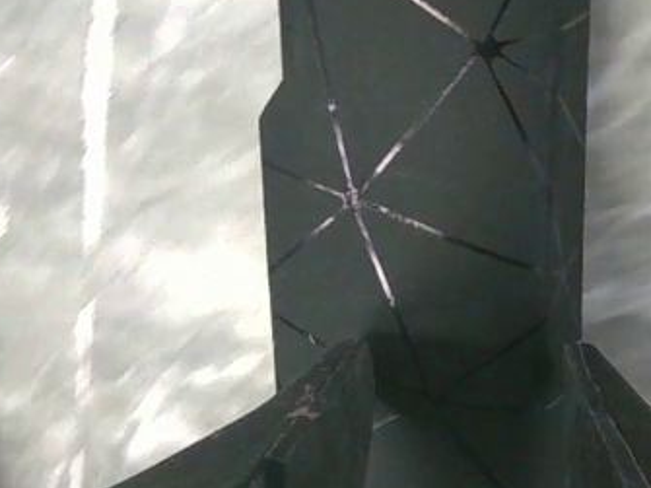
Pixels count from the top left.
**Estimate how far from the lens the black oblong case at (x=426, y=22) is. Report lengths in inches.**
5.4 in.

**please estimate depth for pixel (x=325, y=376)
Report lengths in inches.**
4.9 in.

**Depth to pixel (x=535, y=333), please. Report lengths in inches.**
5.7 in.

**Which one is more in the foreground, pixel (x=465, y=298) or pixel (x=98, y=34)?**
Pixel (x=465, y=298).

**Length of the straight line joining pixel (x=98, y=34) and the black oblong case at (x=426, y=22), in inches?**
3.5 in.

